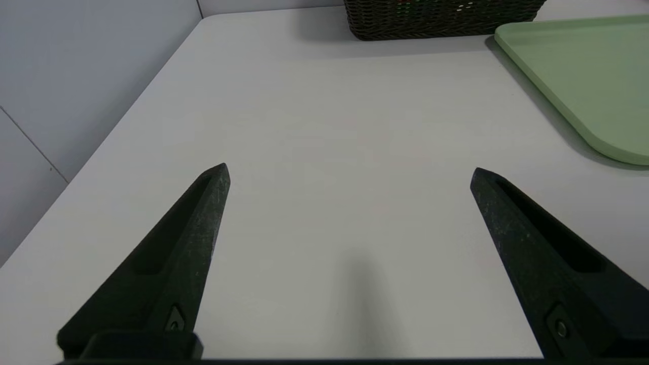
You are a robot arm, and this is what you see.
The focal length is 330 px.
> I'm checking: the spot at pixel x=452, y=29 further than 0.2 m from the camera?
Yep
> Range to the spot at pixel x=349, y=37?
The spot at pixel x=349, y=37 appears at a camera distance of 0.452 m.
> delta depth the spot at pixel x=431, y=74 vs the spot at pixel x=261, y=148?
The spot at pixel x=431, y=74 is farther from the camera than the spot at pixel x=261, y=148 by 0.073 m.
